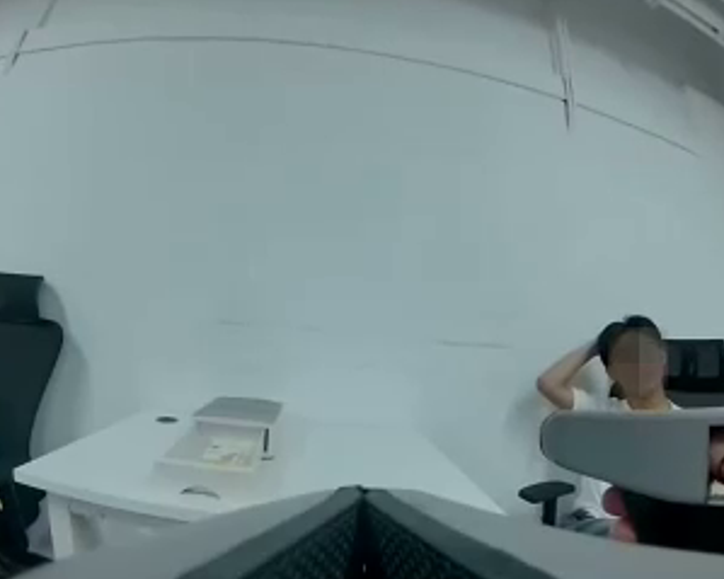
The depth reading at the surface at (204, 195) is 3.8 feet.
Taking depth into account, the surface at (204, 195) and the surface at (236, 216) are 0.5 feet apart.
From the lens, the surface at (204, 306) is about 3.7 feet away.
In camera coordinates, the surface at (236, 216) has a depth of 3.9 feet.
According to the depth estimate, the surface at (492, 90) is 4.5 feet from the camera.
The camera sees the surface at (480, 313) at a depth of 4.1 feet.
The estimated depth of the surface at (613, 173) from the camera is 4.6 feet.
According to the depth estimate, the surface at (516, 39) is 4.7 feet from the camera.
